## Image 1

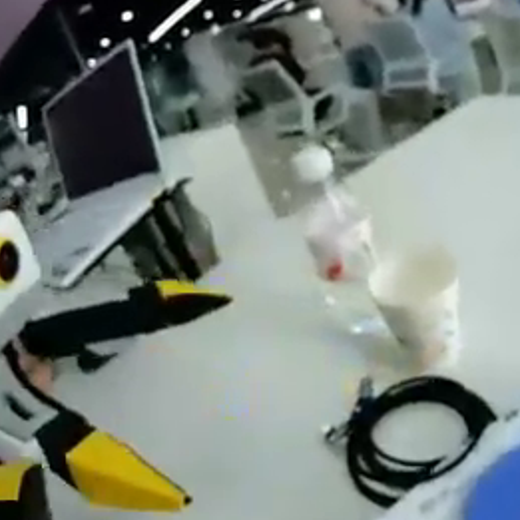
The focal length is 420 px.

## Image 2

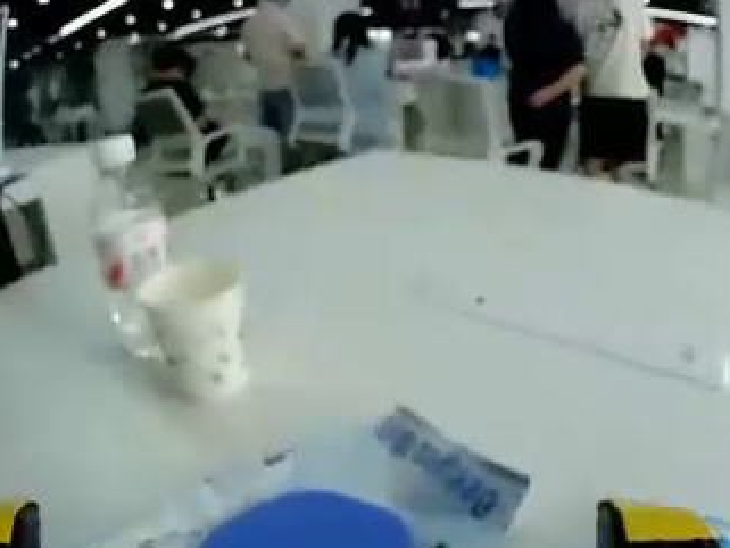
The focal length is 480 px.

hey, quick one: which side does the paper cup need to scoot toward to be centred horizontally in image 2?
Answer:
right
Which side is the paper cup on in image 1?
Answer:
right
